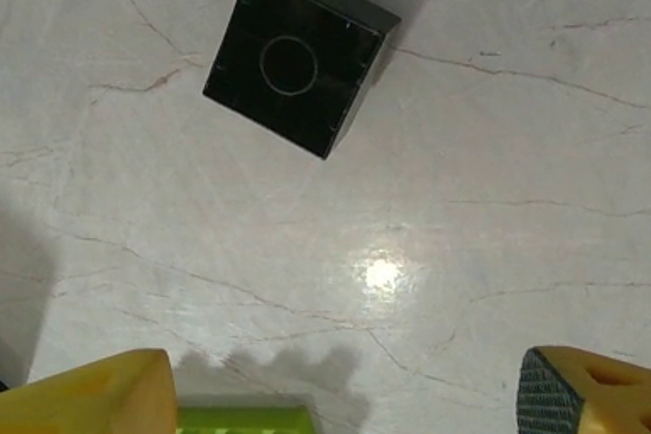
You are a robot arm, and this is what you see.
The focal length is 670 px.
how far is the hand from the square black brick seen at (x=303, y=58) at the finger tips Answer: 0.07 metres.
